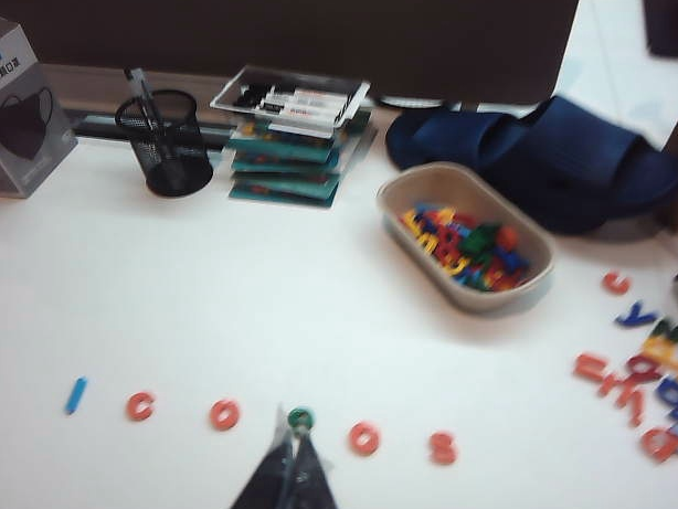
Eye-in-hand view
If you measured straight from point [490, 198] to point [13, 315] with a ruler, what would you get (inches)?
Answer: My estimate is 20 inches.
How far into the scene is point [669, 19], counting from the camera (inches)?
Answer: It's about 35 inches away.
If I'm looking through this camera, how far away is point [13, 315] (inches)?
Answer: 20 inches from the camera.
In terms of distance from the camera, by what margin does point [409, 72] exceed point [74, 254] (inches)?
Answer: Looks like 4 inches.
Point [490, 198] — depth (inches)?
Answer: 21 inches or so.
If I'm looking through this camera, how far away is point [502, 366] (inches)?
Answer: That's 17 inches.
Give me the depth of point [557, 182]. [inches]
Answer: It's 20 inches away.
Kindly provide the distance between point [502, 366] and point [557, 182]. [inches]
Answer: I get 8 inches.
